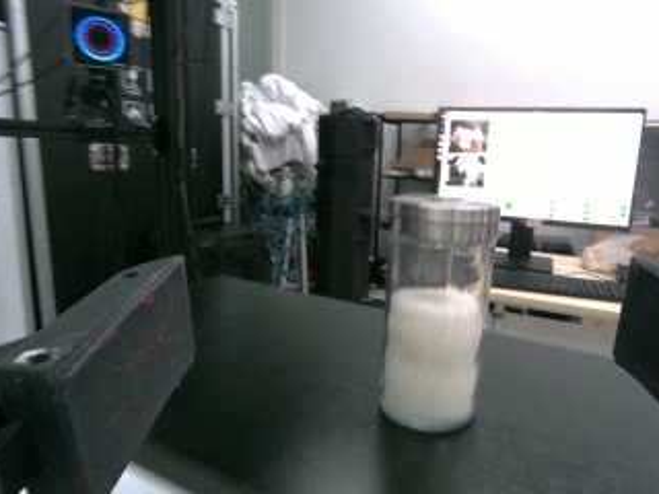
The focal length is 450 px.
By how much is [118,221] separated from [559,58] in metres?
2.571

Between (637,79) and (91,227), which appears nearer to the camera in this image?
(91,227)

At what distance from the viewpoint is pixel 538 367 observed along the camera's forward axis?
0.925ft

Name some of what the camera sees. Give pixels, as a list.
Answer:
- jar (435,311)

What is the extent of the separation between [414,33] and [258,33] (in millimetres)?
1079

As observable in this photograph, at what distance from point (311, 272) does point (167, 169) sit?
1424mm

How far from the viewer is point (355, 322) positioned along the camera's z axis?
1.157 feet

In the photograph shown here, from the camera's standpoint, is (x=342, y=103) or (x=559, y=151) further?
(x=342, y=103)

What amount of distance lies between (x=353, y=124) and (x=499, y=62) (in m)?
1.123

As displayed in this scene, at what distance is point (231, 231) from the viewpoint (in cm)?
213.6

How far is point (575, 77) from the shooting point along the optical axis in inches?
100.61

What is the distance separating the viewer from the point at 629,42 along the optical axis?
7.875 ft

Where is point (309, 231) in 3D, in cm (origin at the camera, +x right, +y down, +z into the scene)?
(-10.5, -8.8, 257.3)

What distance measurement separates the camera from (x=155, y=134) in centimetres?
130.6

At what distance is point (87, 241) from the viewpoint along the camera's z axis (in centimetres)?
189.3

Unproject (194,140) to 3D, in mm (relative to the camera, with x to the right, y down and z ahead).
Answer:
(-674, -536, 2306)

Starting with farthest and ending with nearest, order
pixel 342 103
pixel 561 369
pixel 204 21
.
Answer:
1. pixel 342 103
2. pixel 204 21
3. pixel 561 369

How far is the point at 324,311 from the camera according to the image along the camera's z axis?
373mm
